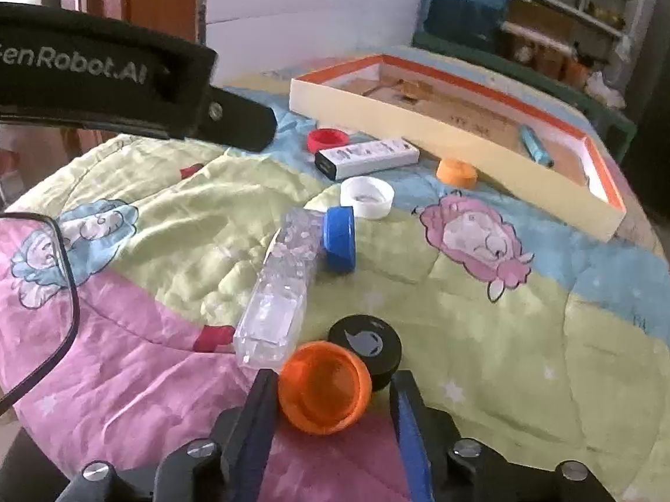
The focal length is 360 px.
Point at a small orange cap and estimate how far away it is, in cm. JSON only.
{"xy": [456, 172], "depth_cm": 23.7}
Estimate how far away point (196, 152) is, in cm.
23.1
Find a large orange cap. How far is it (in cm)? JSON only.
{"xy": [324, 395], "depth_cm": 11.4}
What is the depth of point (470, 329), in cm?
15.7
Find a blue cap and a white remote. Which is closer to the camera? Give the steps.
Blue cap: at (340, 238), depth: about 15.4 cm
White remote: at (366, 156), depth: about 23.5 cm
Compare the depths: 15.4 < 23.5
Closer to the camera: blue cap
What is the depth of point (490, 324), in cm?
16.1
